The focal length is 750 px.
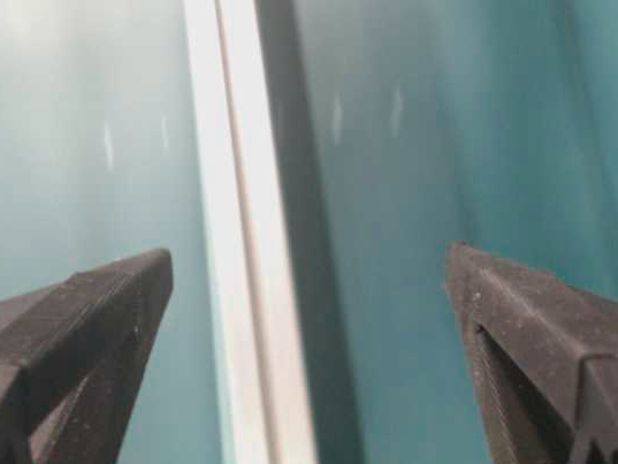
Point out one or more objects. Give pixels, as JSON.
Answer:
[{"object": "rail", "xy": [242, 252]}]

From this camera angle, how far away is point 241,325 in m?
0.35

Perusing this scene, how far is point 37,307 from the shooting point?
0.347ft

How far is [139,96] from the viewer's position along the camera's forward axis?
1.299ft

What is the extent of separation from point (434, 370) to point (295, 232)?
0.305ft

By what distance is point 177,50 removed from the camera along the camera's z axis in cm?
40.4

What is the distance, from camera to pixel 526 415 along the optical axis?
125mm

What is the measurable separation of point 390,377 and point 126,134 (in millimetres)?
183

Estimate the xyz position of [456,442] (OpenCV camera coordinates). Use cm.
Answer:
(6.6, 9.4, 33.5)

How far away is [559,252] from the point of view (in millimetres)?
364

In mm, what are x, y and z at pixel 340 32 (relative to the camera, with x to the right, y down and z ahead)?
(16, -104, 396)

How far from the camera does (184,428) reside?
340mm

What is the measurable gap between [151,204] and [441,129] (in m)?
0.15

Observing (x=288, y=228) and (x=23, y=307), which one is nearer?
(x=23, y=307)

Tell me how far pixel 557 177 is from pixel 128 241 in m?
0.21

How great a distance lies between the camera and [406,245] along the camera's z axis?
365 mm

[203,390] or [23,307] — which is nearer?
[23,307]
